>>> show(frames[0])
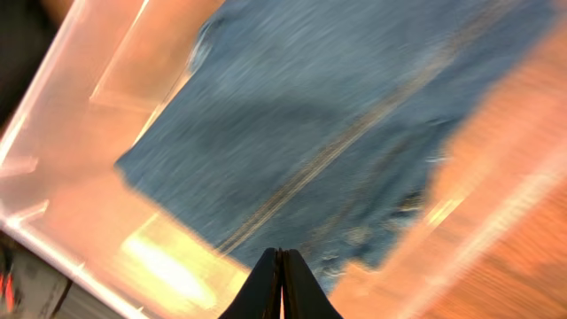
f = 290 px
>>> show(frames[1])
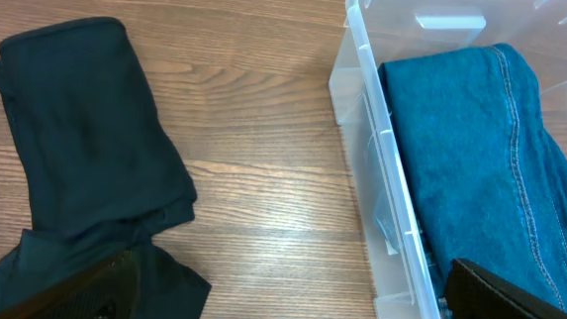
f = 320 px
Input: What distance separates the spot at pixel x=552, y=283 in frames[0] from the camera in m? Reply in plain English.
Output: The depth is 0.274 metres.
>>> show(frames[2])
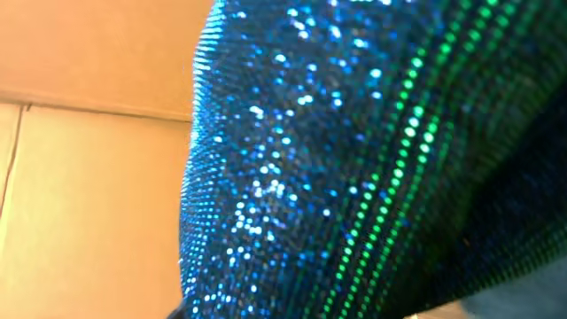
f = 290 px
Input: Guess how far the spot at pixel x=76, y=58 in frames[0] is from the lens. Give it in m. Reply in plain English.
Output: Depth: 0.304 metres.
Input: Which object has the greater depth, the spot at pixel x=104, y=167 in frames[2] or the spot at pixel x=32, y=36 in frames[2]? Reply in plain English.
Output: Farther: the spot at pixel x=104, y=167 in frames[2]
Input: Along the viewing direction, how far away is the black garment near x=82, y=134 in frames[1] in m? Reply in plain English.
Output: Approximately 0.305 metres.
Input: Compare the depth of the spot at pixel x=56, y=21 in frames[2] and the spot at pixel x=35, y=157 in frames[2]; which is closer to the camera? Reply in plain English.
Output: the spot at pixel x=56, y=21 in frames[2]
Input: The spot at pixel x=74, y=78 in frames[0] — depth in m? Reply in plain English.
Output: Maybe 0.308 metres.
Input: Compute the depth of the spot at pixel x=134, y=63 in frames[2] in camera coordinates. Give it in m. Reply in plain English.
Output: Its depth is about 0.566 metres.
